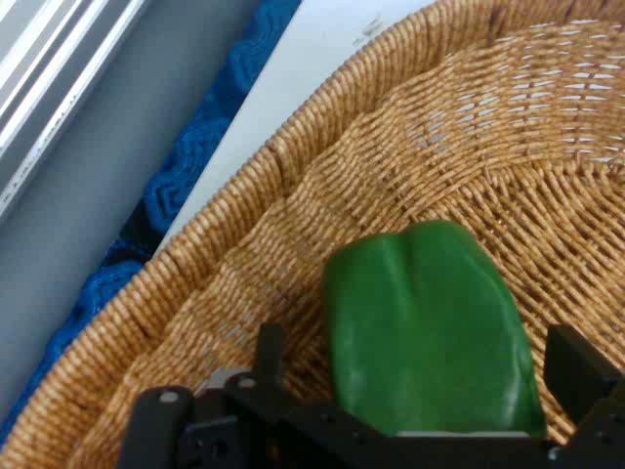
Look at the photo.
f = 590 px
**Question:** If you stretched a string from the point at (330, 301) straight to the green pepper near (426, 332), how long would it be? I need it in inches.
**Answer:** 1.3 in

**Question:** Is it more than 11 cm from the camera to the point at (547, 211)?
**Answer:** yes

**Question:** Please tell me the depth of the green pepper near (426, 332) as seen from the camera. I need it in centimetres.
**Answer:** 18.2 cm

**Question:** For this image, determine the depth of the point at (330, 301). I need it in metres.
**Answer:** 0.195 m

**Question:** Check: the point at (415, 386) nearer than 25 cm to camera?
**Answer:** yes

